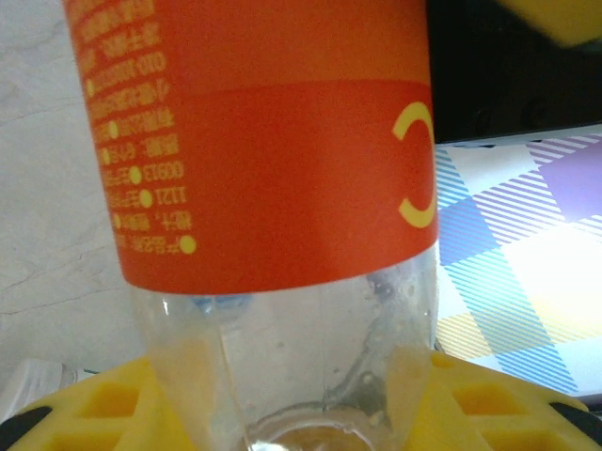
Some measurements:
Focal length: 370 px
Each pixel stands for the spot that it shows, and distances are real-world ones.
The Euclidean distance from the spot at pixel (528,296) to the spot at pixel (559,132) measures 0.564 m.
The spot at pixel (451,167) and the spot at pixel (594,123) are 0.492 m apart.
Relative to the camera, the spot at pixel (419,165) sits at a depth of 0.062 m.
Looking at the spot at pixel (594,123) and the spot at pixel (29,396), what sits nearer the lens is the spot at pixel (594,123).
